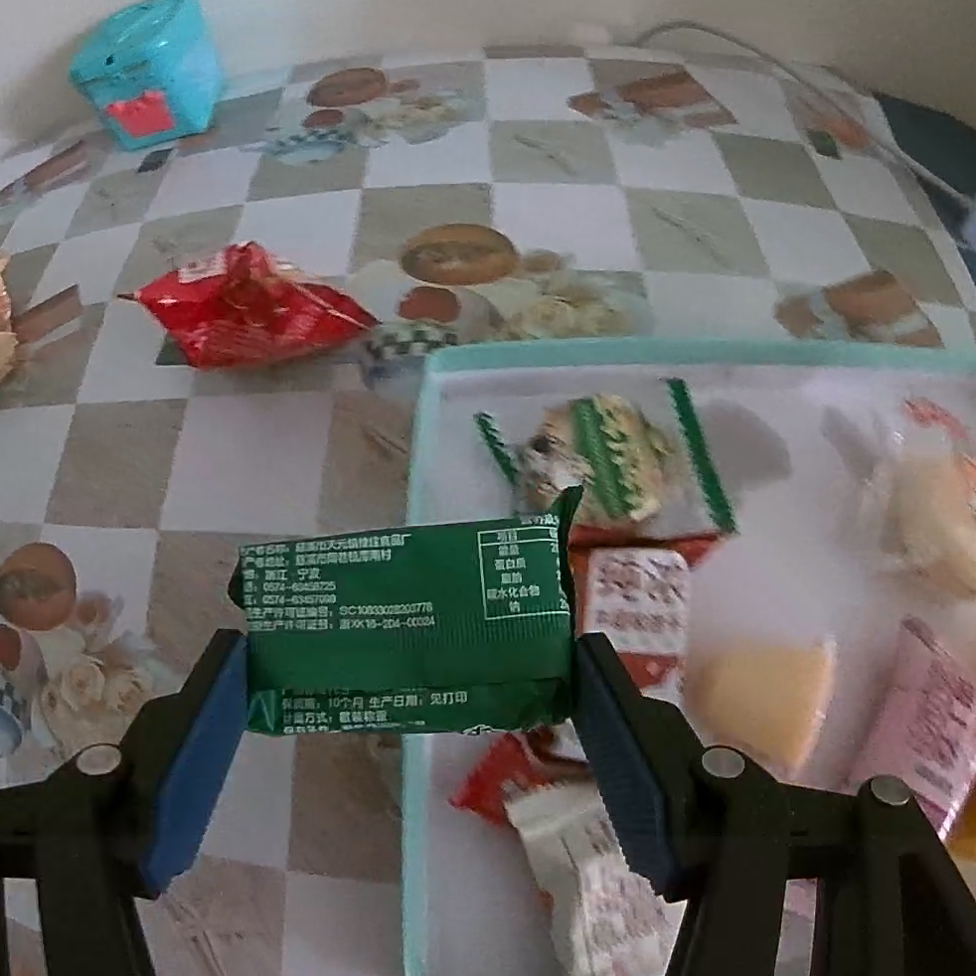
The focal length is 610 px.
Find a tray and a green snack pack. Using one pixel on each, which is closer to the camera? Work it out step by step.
Tray: at (478, 951), depth ≈ 15.6 cm
Green snack pack: at (444, 623), depth ≈ 11.5 cm
Compare the depths: 11.5 < 15.6
Closer to the camera: green snack pack
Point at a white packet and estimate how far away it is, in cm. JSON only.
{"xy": [616, 933], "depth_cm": 13.5}
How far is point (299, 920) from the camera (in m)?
0.170
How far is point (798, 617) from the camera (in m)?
0.183
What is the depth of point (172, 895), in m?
0.177
